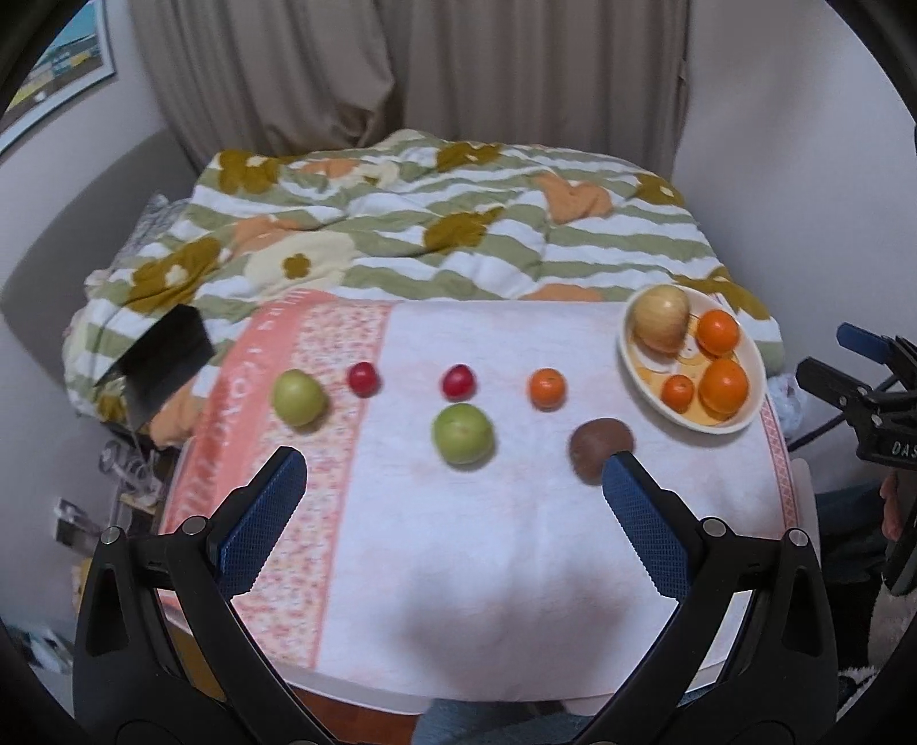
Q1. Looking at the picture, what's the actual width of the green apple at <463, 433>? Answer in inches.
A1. ~1.9 inches

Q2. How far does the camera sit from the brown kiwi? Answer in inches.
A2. ~10.6 inches

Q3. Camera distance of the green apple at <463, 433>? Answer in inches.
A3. ~10.8 inches

